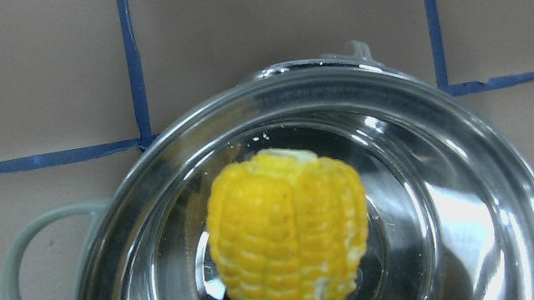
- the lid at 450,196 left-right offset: Right 0.107 metres.
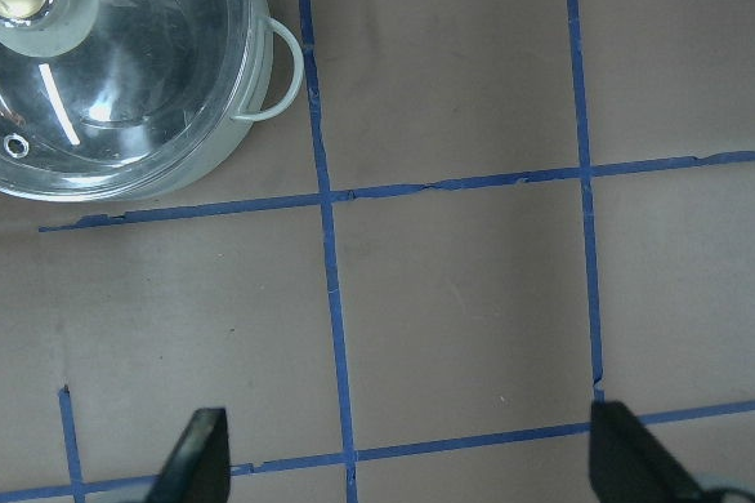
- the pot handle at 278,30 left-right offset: Left 0.067 metres.
